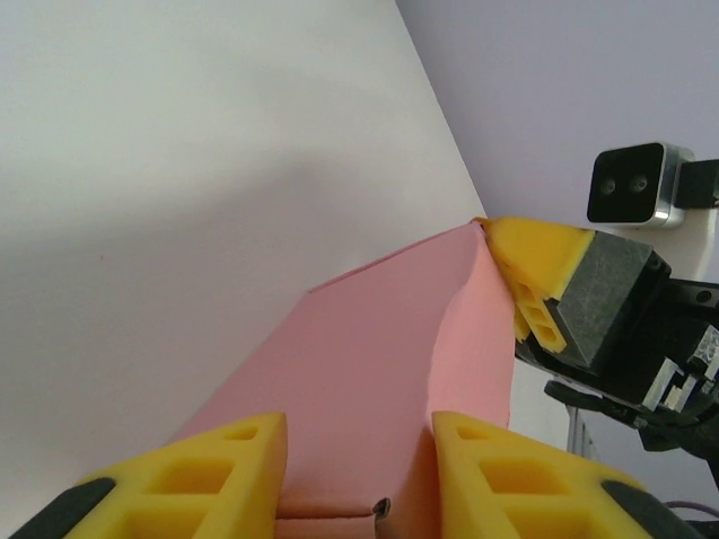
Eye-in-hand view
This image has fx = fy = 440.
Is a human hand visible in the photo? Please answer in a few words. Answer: No, none is visible.
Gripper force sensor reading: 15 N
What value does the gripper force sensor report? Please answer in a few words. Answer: It reports 15 N.
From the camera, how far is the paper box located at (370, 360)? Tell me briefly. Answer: Maybe 12.9 cm.
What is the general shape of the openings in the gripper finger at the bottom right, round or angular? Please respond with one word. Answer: Angular
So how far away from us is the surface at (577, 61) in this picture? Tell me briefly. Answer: Looks like 61.5 cm.
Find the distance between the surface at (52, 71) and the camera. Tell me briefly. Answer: Roughly 16.5 cm from the viewpoint.
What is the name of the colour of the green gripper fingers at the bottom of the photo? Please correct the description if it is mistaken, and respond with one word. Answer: Yellow
